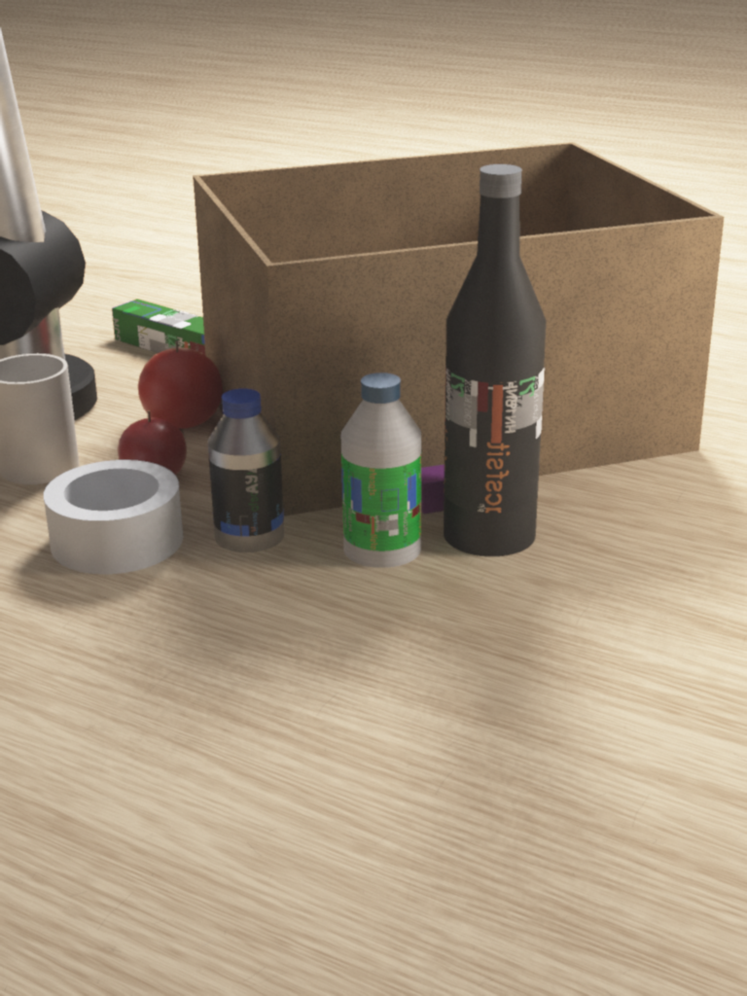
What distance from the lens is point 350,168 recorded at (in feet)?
4.433

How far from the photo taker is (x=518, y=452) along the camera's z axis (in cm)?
105.5

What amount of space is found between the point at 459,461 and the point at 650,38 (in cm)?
261.2

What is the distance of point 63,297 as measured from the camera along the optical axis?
131.8cm

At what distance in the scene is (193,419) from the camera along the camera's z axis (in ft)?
4.247

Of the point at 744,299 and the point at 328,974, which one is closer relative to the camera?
the point at 328,974

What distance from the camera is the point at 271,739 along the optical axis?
0.885 metres

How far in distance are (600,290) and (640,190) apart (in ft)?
0.595

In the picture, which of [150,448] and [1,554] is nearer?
[1,554]

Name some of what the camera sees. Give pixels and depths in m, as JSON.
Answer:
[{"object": "mug", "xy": [36, 419], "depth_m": 1.191}]

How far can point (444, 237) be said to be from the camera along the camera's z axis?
1414 millimetres

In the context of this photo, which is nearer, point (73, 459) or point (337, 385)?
point (337, 385)

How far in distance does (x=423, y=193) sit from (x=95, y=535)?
54.0 centimetres

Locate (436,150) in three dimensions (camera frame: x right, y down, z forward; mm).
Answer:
(107, -594, 2335)

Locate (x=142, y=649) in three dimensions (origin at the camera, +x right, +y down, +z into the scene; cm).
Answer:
(-16.6, 10.9, 98.1)

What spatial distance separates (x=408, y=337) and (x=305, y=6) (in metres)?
3.100

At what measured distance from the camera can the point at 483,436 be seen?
1045mm

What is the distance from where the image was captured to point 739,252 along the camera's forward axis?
1802mm
